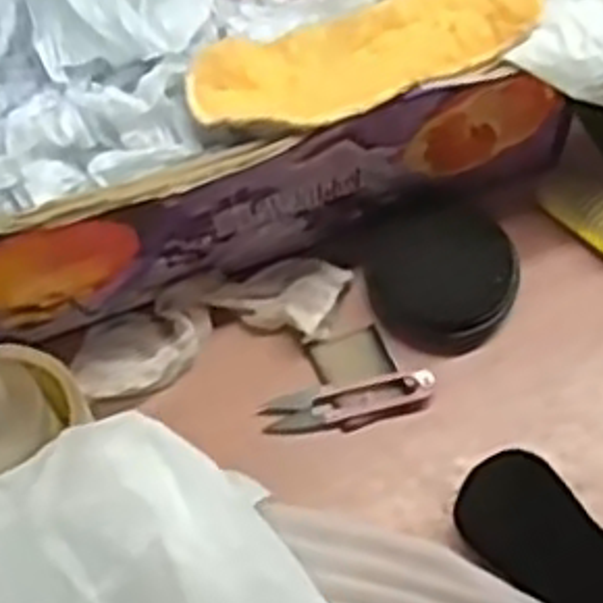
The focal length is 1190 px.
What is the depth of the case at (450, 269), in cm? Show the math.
Edge pixels: (363, 275), (519, 275)
Real size ≈ 9.8 cm
Size in pixels = 519 − 363 = 156 px
Distance = focal length × real size ÷ size in pixels = 1190 × 9.8 ÷ 156 = 74.8 cm
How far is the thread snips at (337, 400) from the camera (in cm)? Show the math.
Edge pixels: (259, 414), (435, 380)
Real size ≈ 10.8 cm
Size in pixels = √((435 − 259)² + (414 − 380)²) = 179 px
Distance = focal length × real size ÷ size in pixels = 1190 × 10.8 ÷ 179 = 71.8 cm
